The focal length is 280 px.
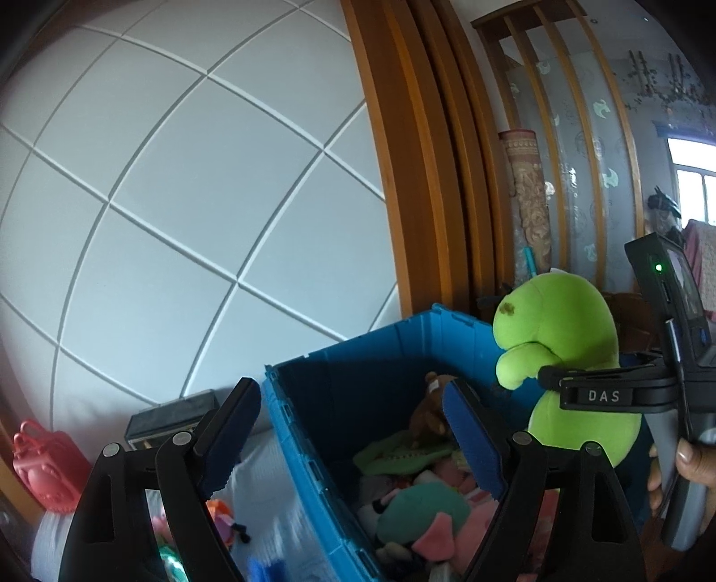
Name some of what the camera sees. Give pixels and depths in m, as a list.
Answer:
- big blue plastic bin (322, 403): 0.543 m

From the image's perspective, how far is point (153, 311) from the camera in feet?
1.855

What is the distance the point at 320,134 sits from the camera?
0.658m

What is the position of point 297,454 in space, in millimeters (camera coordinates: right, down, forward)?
(-62, 168, 276)

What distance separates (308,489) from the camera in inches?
9.26

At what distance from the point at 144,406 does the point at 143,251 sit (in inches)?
16.92

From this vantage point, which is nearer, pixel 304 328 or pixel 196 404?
pixel 196 404

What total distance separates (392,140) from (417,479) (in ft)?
2.576

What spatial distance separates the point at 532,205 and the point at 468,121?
1.547 ft

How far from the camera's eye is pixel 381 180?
2.321 ft

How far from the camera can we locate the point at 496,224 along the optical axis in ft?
2.761

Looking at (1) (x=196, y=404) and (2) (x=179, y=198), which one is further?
(1) (x=196, y=404)

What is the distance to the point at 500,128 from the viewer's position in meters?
1.009

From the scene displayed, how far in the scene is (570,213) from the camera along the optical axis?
39.16 inches

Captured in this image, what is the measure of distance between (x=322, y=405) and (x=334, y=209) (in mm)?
507

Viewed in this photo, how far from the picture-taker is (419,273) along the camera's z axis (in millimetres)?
762

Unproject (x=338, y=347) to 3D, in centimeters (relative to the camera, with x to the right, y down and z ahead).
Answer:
(-2.9, 8.3, 54.4)
